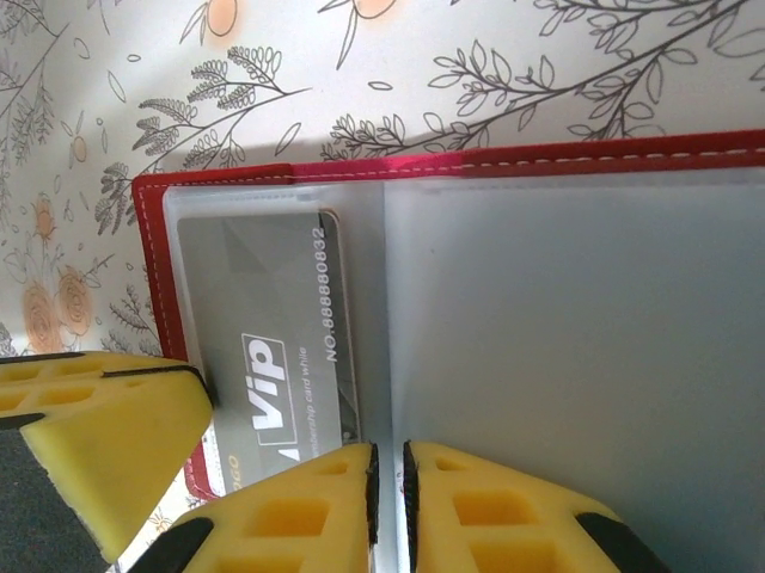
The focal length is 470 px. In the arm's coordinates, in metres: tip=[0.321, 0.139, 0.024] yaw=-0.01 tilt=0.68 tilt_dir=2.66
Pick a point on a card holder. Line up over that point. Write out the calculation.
Card holder: pixel (574, 158)
Where the gripper would land: (401, 456)
Gap right in the image ≈ 0.031 m
Gap up in the image ≈ 0.057 m
Image right, in the arm's axes = (cos(yaw), sin(yaw)) = (cos(-0.01), sin(-0.01)) = (1.000, -0.010)
Image up, in the arm's axes = (-sin(yaw), cos(yaw)) = (0.010, 1.000)
Move = gap right × image right + gap up × image up = 0.031 × (1.000, -0.010) + 0.057 × (0.010, 1.000) = (0.032, 0.057) m
Goal = tip + move = (0.321, 0.139) + (0.032, 0.057) = (0.353, 0.196) m
Length of the move = √(0.032² + 0.057²) = 0.065 m
Lined up to begin with (within 0.02 m)? 0.065 ≥ 0.02, so no
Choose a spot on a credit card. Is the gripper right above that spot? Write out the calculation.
Credit card: pixel (269, 322)
Where the gripper would land: (401, 456)
Gap right in the image ≈ -0.030 m
Gap up in the image ≈ 0.026 m
Image right, in the arm's axes = (cos(yaw), sin(yaw)) = (cos(-0.01), sin(-0.01)) = (1.000, -0.010)
Image up, in the arm's axes = (-sin(yaw), cos(yaw)) = (0.010, 1.000)
Move = gap right × image right + gap up × image up = -0.030 × (1.000, -0.010) + 0.026 × (0.010, 1.000) = (-0.030, 0.026) m
Goal = tip + move = (0.321, 0.139) + (-0.030, 0.026) = (0.291, 0.165) m
Length of the move = √((-0.030)² + 0.026²) = 0.040 m
Lined up (within 0.02 m)? 0.040 ≥ 0.02, so no
